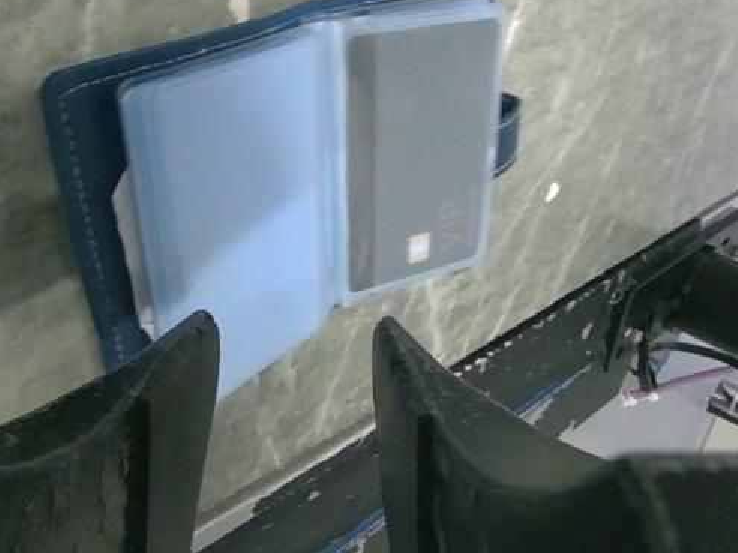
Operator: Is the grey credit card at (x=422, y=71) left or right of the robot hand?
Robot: right
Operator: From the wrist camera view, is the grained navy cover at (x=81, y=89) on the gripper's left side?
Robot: Yes
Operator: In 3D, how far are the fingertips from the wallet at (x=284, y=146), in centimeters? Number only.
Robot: 5.1
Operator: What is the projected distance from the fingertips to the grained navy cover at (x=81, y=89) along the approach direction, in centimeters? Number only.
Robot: 3.3
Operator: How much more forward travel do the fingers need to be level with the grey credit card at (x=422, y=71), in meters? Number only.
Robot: 0.084
